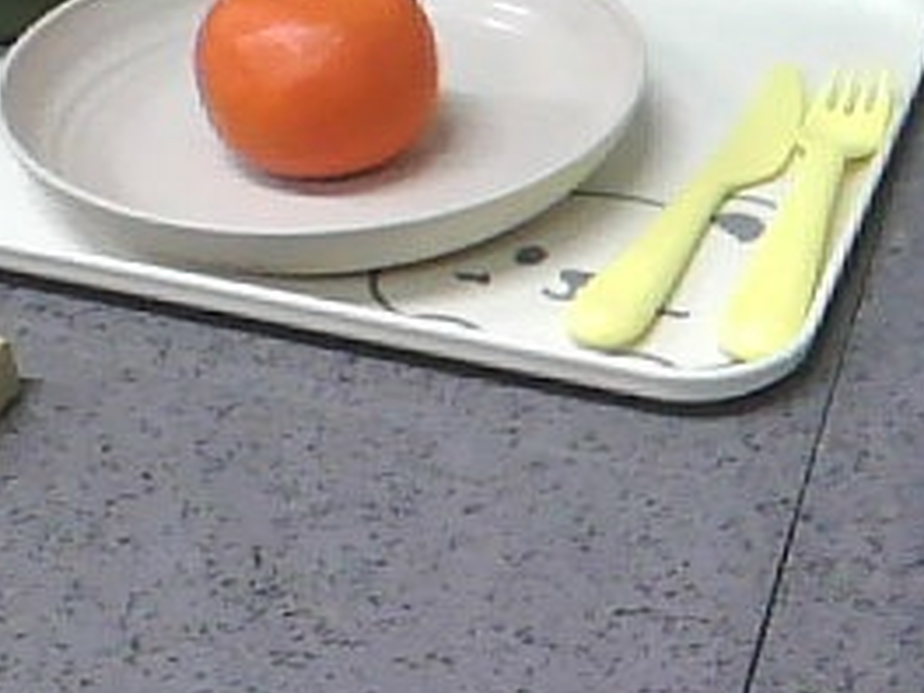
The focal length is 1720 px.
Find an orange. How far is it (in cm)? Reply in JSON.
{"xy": [320, 54], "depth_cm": 48.3}
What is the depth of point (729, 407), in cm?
44.5
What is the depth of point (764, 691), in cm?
37.0
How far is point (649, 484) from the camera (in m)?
0.423
